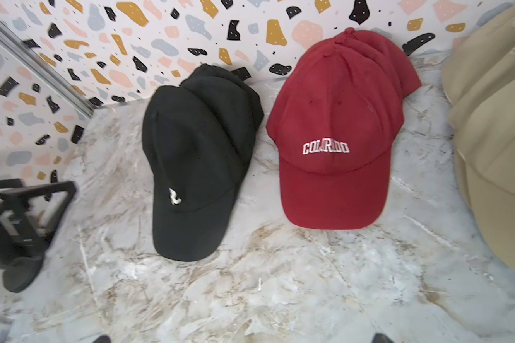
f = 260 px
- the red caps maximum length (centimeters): 31.3
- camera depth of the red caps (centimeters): 36.9
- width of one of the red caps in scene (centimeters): 19.0
